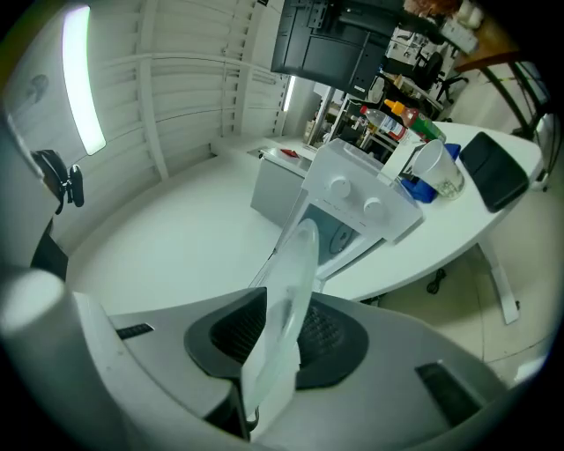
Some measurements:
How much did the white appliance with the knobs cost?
The photo can't tell us that.

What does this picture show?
It is a tilted wide-angle view from a gripper holding a pale, thin disc-like item, with a white appliance with two knobs, a cup and bottles on a white table in a bright room.

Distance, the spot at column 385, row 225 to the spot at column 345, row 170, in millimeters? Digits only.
146

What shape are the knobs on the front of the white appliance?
The knobs are round.

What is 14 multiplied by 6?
84

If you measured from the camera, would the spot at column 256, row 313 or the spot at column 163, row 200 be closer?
spot at column 256, row 313

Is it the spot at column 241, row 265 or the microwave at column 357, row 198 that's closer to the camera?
microwave at column 357, row 198

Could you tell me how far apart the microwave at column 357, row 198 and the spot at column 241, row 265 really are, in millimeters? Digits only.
983

